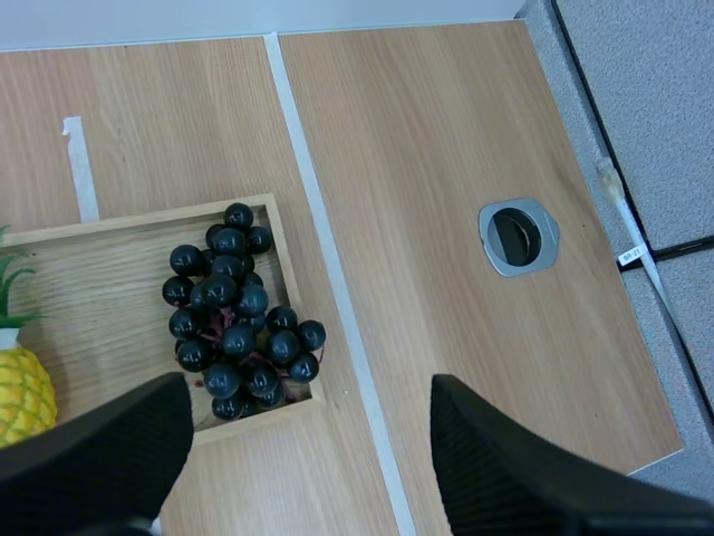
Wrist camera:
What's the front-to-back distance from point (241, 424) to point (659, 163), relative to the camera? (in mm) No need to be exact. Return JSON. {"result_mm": 72}
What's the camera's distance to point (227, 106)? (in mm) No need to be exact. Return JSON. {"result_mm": 356}
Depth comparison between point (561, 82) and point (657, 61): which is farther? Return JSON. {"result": "point (561, 82)"}
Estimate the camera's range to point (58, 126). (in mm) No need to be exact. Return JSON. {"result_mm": 320}
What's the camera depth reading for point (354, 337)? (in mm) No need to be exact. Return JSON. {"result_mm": 341}
